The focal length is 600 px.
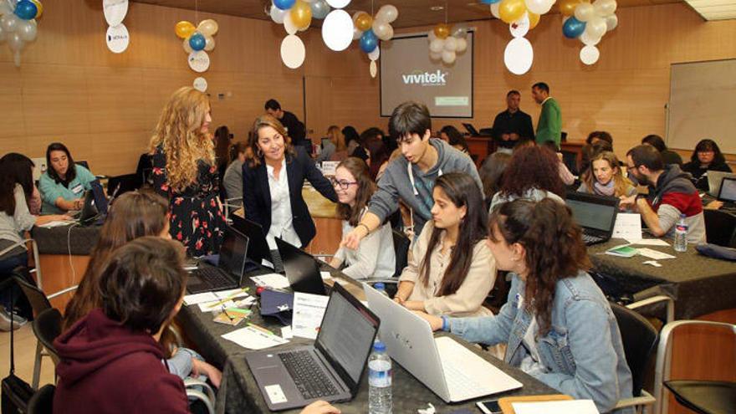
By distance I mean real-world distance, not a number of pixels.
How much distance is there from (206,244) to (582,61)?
702 cm

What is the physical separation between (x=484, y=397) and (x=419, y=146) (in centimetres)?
165

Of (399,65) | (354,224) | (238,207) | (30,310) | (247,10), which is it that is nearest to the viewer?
(354,224)

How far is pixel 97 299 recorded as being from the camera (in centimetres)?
191

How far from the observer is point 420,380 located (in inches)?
74.3

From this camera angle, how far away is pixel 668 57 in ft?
29.4

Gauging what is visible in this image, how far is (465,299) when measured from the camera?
266 cm

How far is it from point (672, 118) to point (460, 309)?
762cm

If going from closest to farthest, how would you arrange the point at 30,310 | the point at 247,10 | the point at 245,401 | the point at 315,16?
the point at 245,401 → the point at 30,310 → the point at 315,16 → the point at 247,10

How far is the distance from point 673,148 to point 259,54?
6.93 m

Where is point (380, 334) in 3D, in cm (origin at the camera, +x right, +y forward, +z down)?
(5, 209, 44)

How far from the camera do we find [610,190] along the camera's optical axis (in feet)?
15.6

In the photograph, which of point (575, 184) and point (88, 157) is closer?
point (575, 184)

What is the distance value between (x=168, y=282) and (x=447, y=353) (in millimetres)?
982

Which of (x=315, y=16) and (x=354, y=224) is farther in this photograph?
(x=315, y=16)

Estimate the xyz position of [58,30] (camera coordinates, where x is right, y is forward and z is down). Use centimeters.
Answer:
(-405, 787, -231)

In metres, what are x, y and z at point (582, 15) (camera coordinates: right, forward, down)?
(2.60, 7.29, -2.32)

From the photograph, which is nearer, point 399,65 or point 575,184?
point 575,184

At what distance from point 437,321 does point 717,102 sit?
25.7ft

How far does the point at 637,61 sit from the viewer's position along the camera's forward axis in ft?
30.3

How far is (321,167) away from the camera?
682 cm

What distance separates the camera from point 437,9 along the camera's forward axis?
31.2 ft

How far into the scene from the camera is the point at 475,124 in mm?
11102
